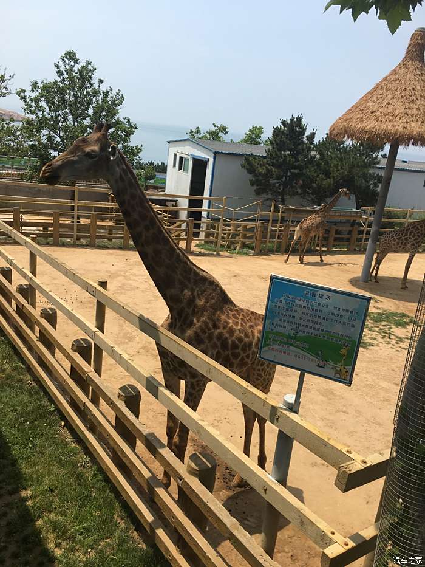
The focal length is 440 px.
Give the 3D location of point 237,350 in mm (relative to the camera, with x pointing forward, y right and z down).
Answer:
(3637, 208, 550)

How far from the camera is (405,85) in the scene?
10.9 meters

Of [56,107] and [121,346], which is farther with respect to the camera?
[56,107]

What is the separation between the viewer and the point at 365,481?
1.73 meters

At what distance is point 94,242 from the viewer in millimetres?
12797

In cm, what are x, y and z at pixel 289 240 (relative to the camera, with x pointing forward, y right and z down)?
(1697, 298, -166)

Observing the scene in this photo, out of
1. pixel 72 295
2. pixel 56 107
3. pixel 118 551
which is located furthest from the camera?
pixel 56 107

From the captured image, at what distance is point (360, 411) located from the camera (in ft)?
18.1

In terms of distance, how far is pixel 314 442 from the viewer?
5.94ft

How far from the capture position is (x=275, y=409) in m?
1.99

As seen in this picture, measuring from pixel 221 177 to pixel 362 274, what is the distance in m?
9.30

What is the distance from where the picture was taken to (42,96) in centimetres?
2131

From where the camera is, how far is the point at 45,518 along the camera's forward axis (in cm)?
317

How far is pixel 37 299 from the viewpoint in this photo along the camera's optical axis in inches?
297

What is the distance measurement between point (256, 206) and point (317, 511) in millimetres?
17484

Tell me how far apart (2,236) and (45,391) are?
348 inches

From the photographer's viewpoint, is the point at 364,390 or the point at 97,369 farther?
the point at 364,390

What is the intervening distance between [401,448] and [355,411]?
4.00 metres

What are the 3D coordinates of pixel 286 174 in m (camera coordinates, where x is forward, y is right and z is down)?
(19.36, 3.24, -4.79)

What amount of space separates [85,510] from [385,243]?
10.8m

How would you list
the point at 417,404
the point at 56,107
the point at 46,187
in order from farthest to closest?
the point at 56,107 → the point at 46,187 → the point at 417,404

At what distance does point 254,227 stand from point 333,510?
1545 centimetres

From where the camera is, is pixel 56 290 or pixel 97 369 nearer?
pixel 97 369
